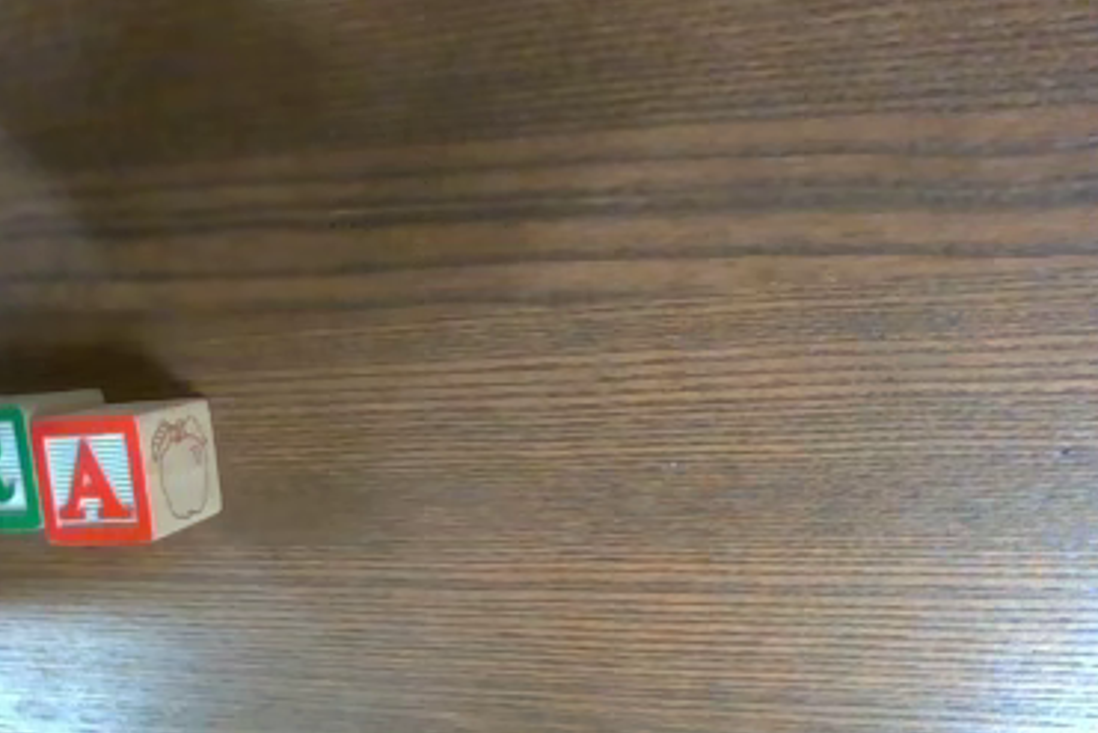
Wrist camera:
**What gripper opening do I need for the block at [126, 452]?
(a) 26mm
(b) 16mm
(c) 10mm
(d) 40mm**
d

